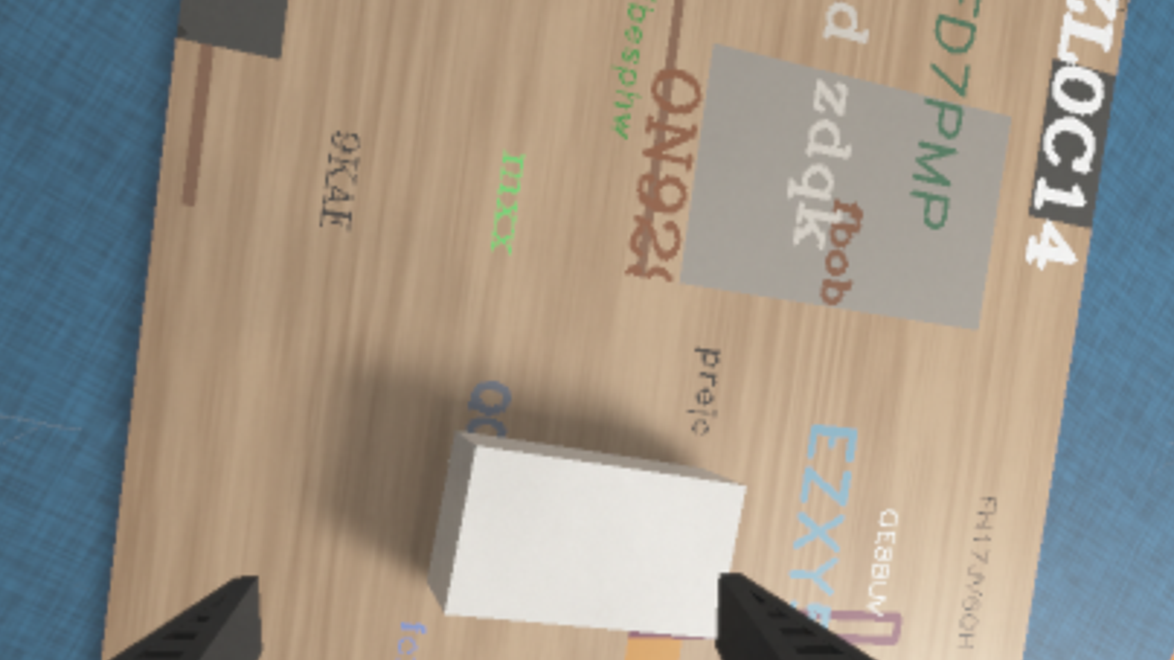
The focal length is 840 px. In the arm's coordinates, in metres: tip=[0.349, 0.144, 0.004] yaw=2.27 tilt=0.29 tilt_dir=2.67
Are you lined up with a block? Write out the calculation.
Block: at (582, 539)
Spot straight below the gripper: (409, 499)
Offset right in the picture ≈ 0.044 m
Offset up in the picture ≈ -0.008 m
Picture right, in the arm's axes = (cos(yaw), sin(yaw)) = (cos(2.27), sin(2.27)) = (-0.644, 0.765)
Picture up, in the arm's axes = (-sin(yaw), cos(yaw)) = (-0.765, -0.644)
Move = offset right * picture right + offset up * picture up = 0.044 * (-0.644, 0.765) + (-0.008) * (-0.765, -0.644) = (-0.022, 0.039) m
Goal = tip + move = (0.349, 0.144) + (-0.022, 0.039) = (0.327, 0.183) m
Length of the move = sqrt((-0.022)^2 + 0.039^2) = 0.045 m
Lined up (within 0.02 m)? 0.045 >= 0.02, so no
